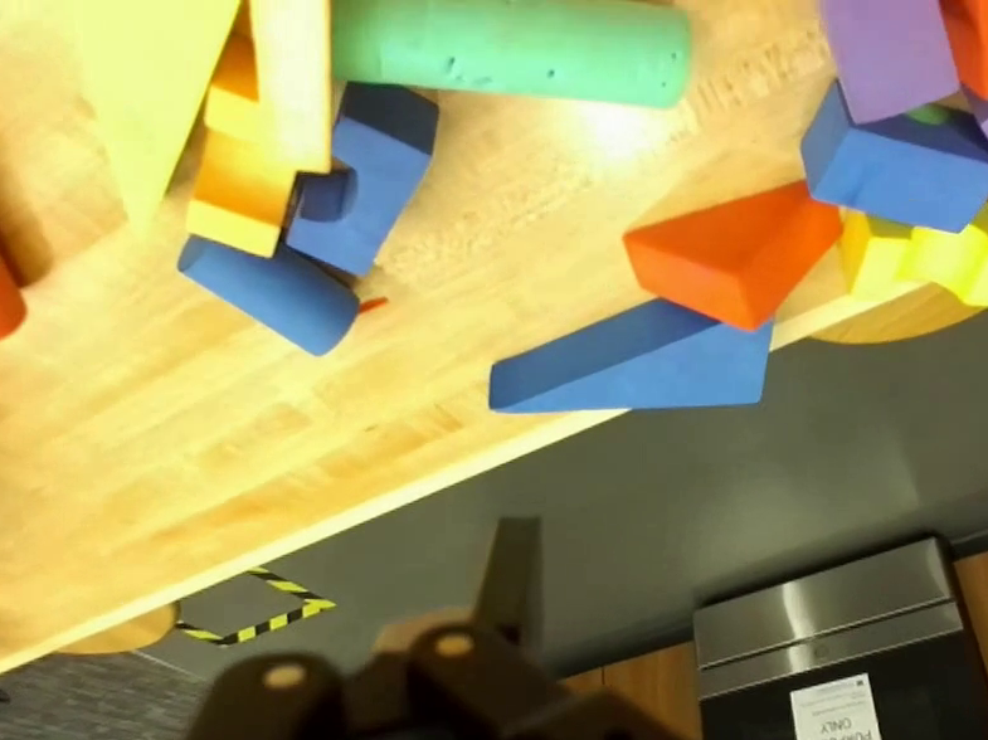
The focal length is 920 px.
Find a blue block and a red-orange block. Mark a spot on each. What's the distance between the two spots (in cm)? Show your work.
Blue block: at (652, 360), depth ~ 46.8 cm
Red-orange block: at (724, 259), depth ~ 41.7 cm
Difference in the image plane ~ 5.1 cm
Depth difference = 46.8 - 41.7 = 5.1 cm
Distance = sqrt(difference in the image plane**2 + depth difference**2) = sqrt(5.1**2 + 5.1**2) = 7.2 cm
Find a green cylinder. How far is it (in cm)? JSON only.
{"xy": [545, 48], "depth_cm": 32.9}
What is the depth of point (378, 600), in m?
2.601
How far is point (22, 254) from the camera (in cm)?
44.5
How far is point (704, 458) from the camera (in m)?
2.117
